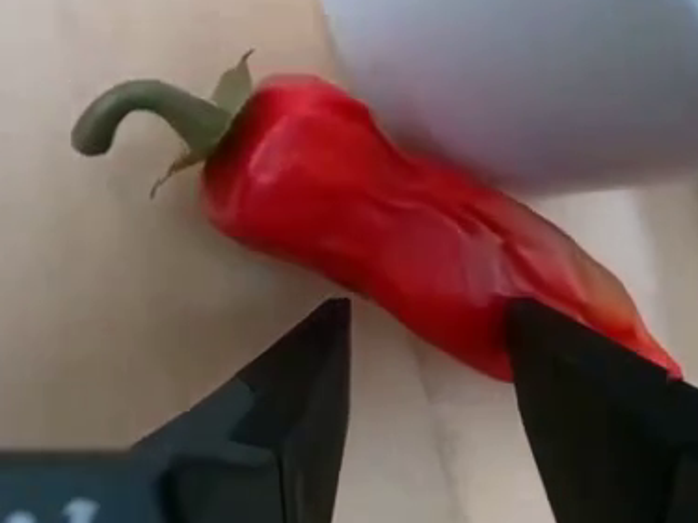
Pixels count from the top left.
Quick one: is the gripper right or left of the white pot @ [594, 34] in the frame? Answer: Left
To reach the red pepper, which way would the white pot @ [594, 34] need to slide across the image, right or left? Answer: Left
